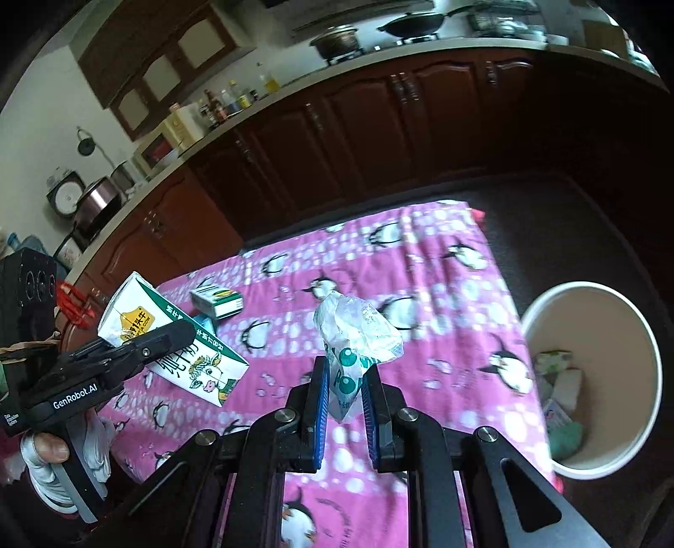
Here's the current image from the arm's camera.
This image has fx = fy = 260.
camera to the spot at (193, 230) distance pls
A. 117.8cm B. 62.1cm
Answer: A.
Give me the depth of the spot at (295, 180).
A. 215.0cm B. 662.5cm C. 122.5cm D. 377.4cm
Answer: C.
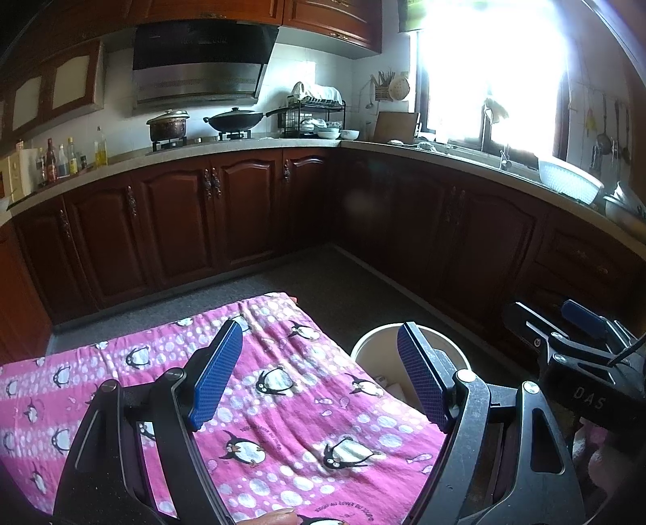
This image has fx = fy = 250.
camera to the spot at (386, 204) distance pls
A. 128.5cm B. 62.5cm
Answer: A.
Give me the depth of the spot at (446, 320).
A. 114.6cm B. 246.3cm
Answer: A.
